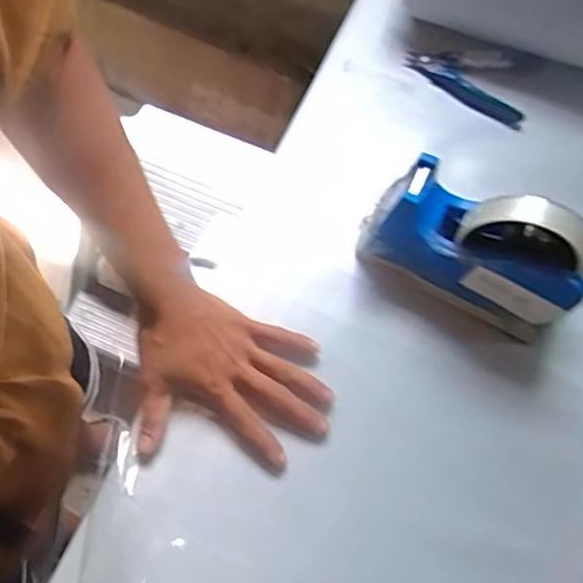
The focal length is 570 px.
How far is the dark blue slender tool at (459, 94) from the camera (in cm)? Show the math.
Edges: (414, 58), (520, 128)
Actual span across the line of sight ≈ 11.9 cm
Span in pixels = sqrt((520 - 414)^2 + (128 - 58)^2) = 127 px
Depth = focal length * actual span / span in pixels = 570 * 11.9 / 127 = 53.4 cm
